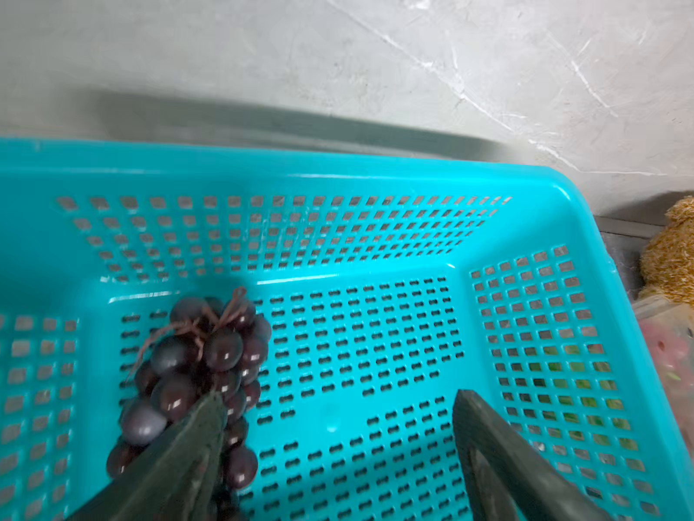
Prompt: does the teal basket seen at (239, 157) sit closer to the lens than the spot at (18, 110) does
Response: Yes

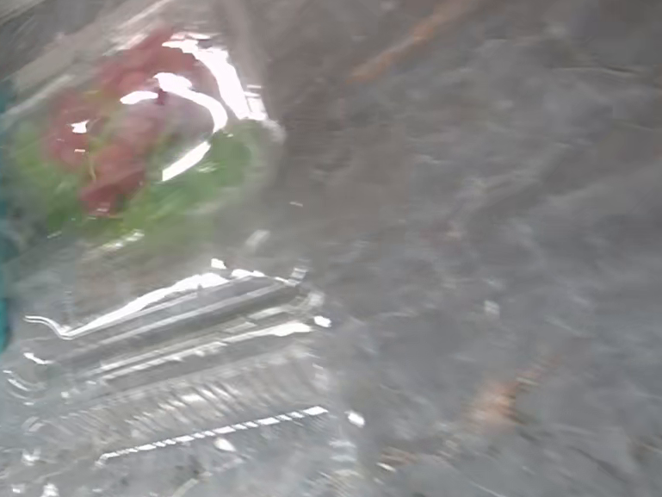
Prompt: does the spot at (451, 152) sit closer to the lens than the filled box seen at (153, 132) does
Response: No

